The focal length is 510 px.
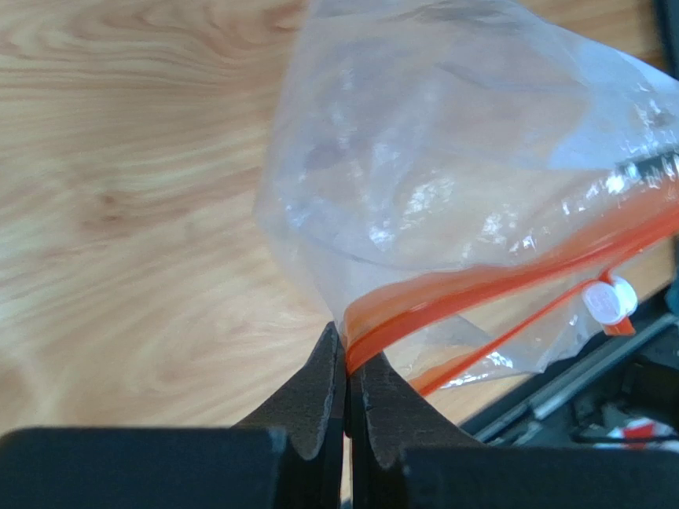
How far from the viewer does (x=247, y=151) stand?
34.3 centimetres

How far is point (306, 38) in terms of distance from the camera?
13.98 inches

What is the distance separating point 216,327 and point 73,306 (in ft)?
0.286

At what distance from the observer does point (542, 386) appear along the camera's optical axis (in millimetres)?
515

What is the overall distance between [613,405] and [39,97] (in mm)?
595

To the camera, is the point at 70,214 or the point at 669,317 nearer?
the point at 70,214

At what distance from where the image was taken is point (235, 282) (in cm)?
34.7

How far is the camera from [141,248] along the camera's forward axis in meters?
0.318

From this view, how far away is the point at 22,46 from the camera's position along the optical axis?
28.0cm

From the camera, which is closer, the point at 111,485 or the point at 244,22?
the point at 111,485

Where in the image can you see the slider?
(610,300)

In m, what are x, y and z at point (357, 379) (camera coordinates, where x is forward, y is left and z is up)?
(0.099, -0.003, -0.024)

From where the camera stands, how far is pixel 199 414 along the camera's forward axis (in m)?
0.344

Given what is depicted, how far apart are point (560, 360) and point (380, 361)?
483mm

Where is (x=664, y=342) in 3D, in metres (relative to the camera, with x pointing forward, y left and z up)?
(0.590, -0.387, -0.104)

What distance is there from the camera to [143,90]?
1.018 feet

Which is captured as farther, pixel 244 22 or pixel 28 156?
pixel 244 22

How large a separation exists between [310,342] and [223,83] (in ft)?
0.622
